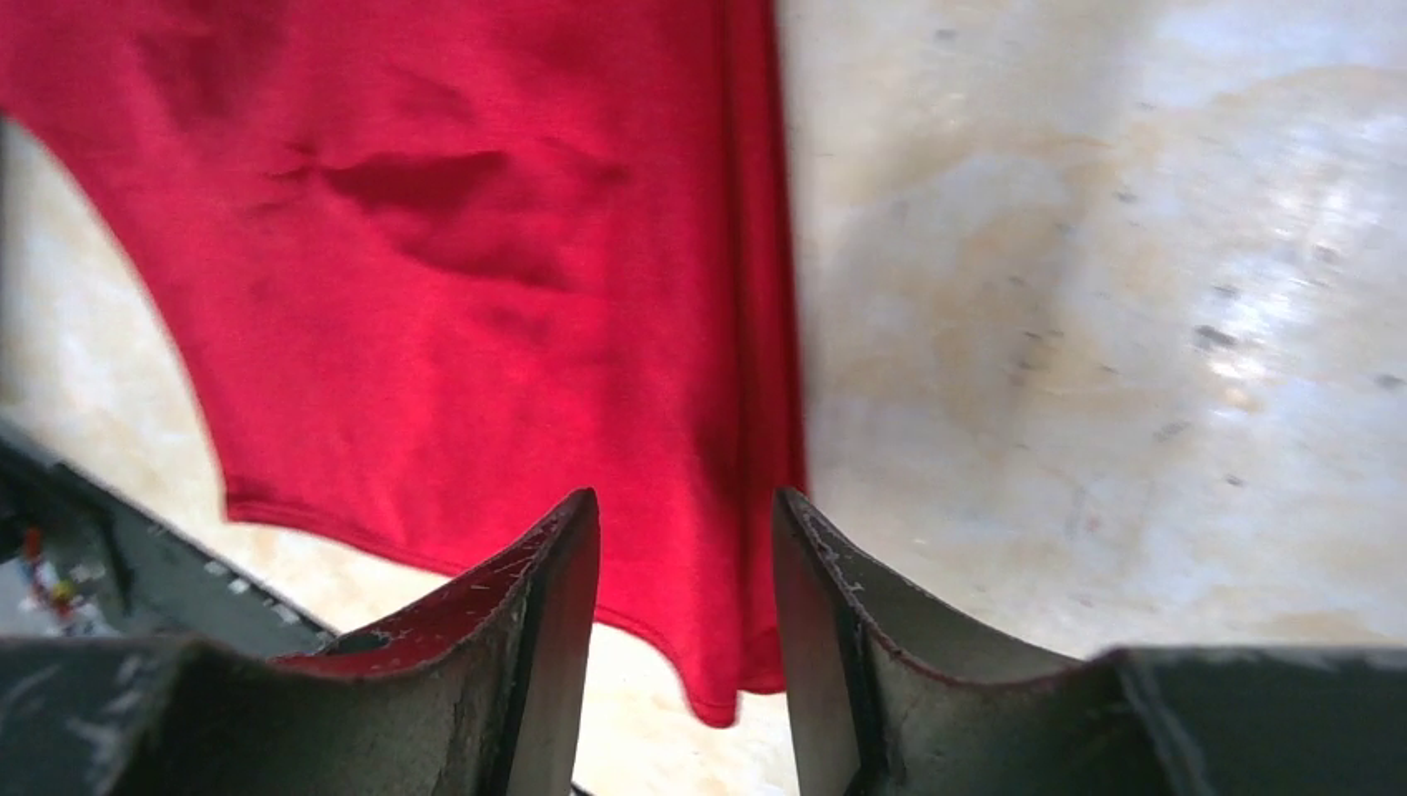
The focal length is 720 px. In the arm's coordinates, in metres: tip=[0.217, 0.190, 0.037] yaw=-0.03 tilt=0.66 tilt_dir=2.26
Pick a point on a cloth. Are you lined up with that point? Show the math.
Cloth: at (437, 194)
Where the gripper would land if lowered vertically: (726, 462)
Offset right in the picture ≈ -0.082 m
Offset up in the picture ≈ 0.056 m
Picture right, in the arm's axes = (cos(yaw), sin(yaw)) = (cos(-0.03), sin(-0.03)) = (1.000, -0.030)
Picture up, in the arm's axes = (-sin(yaw), cos(yaw)) = (0.030, 1.000)
Move = offset right × picture right + offset up × picture up = -0.082 × (1.000, -0.030) + 0.056 × (0.030, 1.000) = (-0.080, 0.058) m
Goal = tip + move = (0.217, 0.190) + (-0.080, 0.058) = (0.137, 0.248) m
Distance to move = √((-0.080)² + 0.058²) = 0.099 m
Lined up (within 0.02 m)? 0.099 ≥ 0.02, so no
